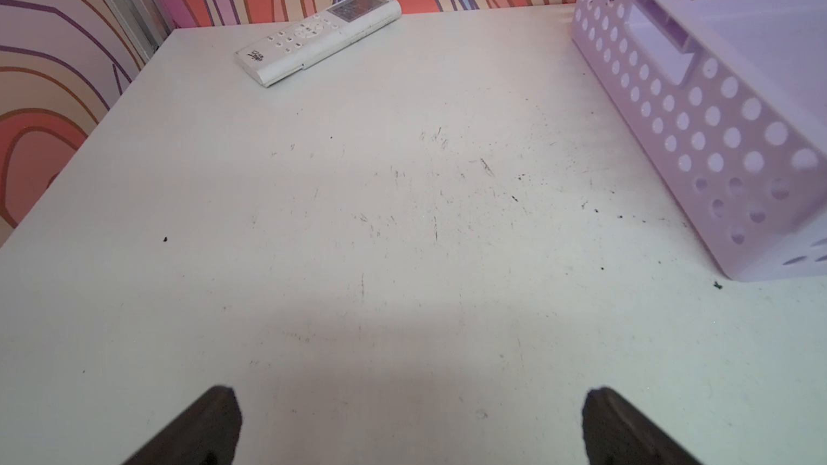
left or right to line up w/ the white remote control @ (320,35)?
Left.
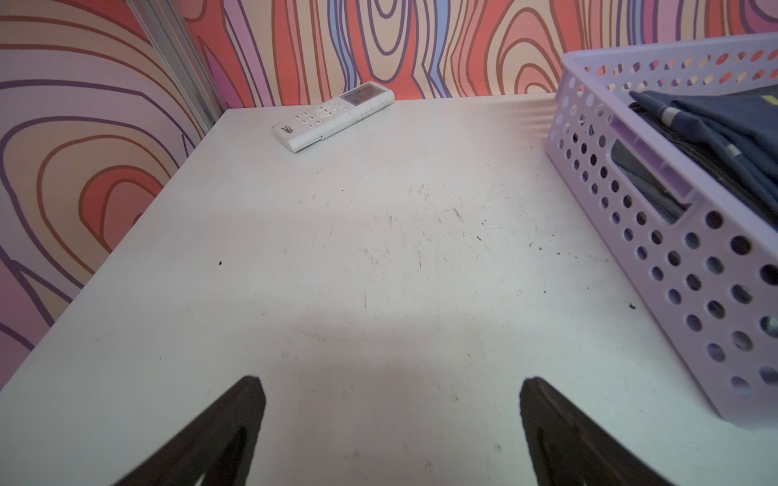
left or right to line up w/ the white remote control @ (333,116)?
Left.
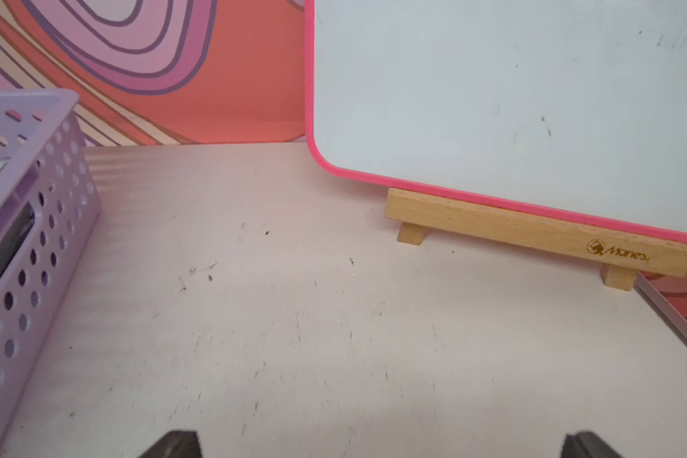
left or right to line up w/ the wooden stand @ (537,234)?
Right.
